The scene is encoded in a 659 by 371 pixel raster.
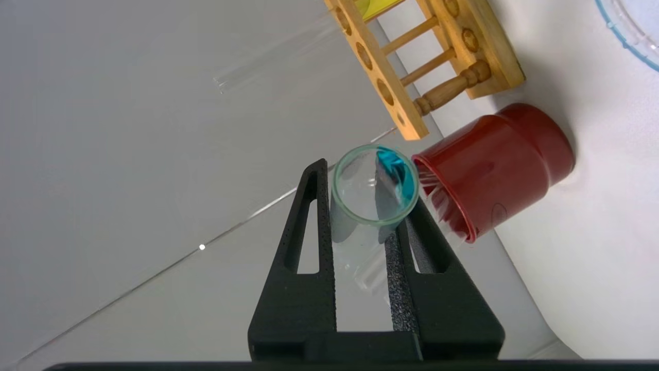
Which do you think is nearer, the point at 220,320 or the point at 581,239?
the point at 581,239

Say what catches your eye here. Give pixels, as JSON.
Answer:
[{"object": "tube", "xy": [354, 187]}]

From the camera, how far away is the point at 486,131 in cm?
24.4

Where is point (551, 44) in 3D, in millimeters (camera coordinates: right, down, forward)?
(136, -84, 199)

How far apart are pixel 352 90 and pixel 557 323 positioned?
43.3cm

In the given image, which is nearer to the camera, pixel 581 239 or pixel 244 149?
pixel 581 239

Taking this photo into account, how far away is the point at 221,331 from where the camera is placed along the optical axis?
1.597 feet

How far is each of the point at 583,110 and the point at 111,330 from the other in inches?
23.70

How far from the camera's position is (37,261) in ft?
1.490

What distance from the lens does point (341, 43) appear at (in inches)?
17.35

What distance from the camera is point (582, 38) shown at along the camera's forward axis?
178 millimetres

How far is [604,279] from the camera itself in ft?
0.956

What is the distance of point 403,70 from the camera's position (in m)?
0.448

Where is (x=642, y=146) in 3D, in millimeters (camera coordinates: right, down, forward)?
(174, -20, 182)

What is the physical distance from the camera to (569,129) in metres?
0.226

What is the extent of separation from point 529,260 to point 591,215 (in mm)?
197

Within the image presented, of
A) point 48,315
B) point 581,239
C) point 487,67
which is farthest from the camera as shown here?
point 48,315

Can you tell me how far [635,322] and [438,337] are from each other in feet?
1.117
